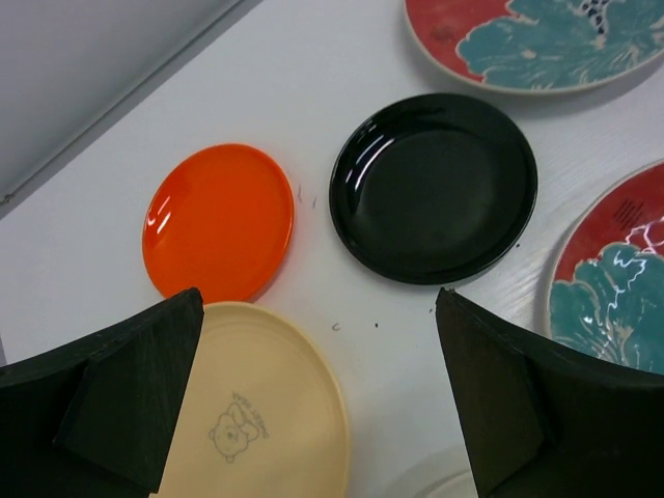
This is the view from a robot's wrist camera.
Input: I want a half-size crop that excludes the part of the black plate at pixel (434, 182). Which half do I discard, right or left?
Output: Right
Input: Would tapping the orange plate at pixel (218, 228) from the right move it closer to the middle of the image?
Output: No
